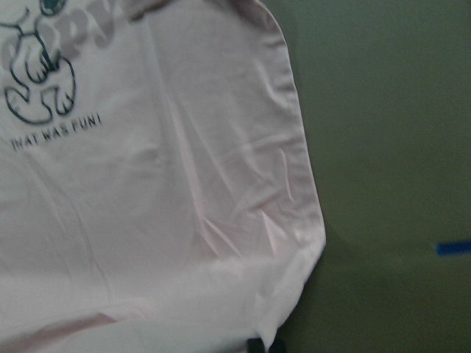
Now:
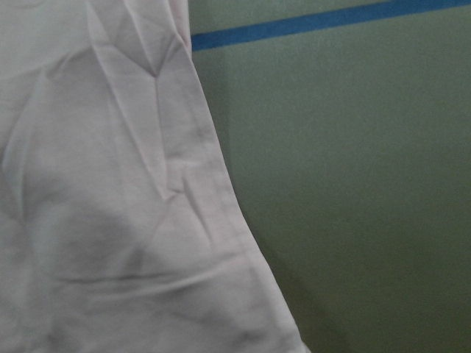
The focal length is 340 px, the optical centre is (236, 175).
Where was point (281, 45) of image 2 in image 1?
out of view
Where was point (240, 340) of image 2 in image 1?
[235, 18]
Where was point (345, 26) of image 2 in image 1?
out of view
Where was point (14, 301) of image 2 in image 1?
[113, 16]
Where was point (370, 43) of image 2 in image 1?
out of view
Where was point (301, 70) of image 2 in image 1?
out of view
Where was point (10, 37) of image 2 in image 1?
out of view
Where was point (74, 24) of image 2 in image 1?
out of view
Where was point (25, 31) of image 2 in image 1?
out of view
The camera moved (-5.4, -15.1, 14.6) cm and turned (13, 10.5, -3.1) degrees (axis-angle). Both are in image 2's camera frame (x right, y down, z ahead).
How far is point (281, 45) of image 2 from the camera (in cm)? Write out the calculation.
Match in image 1: out of view, so can't triangulate
Depth ≈ 19.1 cm
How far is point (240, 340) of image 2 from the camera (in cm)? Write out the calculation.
Match in image 1: (235, 18)
Lens distortion: small
Without the rotation = (235, 18) rotated by (-13, -10.5, 3.1) degrees = (180, 101)
Shift in y = 101 - 340 = -239 px
Pixels from centre = 101 - 175 = -74 px
Depth = (focal length · move down - pixels from centre · move ahead) / shift = (340 · (-15.1) - (-74) · 14.6) / (-239) = (-5134 - (-1080.4)) / (-239) = -4053.6 / (-239) = 17.0 cm
